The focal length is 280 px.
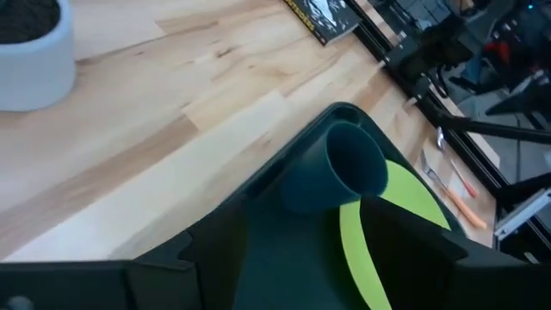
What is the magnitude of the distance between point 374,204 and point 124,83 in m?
0.297

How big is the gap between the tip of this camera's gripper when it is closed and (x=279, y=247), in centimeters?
21.0

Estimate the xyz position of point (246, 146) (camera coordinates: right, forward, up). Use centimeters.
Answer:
(-3.9, 34.3, 1.4)

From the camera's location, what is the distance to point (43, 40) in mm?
199

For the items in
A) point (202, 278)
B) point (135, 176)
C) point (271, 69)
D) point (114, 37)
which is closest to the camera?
point (202, 278)

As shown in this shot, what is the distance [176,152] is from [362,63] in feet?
1.490

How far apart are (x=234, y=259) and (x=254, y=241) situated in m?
0.215

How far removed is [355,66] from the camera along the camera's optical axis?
1.868 ft

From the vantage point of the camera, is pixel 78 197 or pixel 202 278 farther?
pixel 78 197

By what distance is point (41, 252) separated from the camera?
0.206m

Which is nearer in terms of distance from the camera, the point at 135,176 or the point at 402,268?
the point at 402,268

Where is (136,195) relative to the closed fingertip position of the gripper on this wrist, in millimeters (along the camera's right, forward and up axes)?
(-141, 146, -15)

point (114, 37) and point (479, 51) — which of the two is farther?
point (479, 51)

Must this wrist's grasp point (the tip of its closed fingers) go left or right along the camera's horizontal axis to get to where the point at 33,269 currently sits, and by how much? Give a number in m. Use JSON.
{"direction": "left", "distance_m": 0.041}

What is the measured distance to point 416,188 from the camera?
0.461 meters

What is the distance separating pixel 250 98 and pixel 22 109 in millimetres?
234

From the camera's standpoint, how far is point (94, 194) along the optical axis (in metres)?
0.239

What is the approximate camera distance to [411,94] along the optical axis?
622 mm

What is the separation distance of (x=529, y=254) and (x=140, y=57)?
36.60 inches

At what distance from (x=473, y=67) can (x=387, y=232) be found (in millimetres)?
3534

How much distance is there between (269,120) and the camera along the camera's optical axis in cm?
38.0

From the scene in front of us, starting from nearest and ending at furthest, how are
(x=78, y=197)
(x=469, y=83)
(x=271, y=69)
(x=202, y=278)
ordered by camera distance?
(x=202, y=278)
(x=78, y=197)
(x=271, y=69)
(x=469, y=83)

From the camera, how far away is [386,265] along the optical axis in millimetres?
86

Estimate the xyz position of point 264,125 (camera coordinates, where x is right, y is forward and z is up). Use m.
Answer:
(-0.018, 0.373, 0.044)

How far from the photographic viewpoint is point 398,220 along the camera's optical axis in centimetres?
7.8

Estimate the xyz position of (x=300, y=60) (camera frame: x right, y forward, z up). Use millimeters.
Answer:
(39, 477, 167)

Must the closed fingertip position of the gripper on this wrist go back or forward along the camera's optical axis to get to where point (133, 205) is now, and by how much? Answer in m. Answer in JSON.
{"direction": "forward", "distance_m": 0.142}
